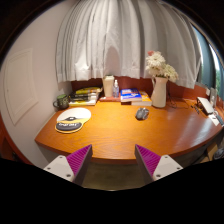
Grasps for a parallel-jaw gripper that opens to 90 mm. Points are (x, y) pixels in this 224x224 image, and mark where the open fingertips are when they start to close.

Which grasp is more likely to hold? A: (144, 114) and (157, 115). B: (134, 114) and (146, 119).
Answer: B

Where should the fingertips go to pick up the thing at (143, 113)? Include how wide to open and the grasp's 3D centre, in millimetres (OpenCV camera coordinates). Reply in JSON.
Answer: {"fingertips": [[135, 112], [148, 117]], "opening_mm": 87, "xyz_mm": [171, 19, 485]}

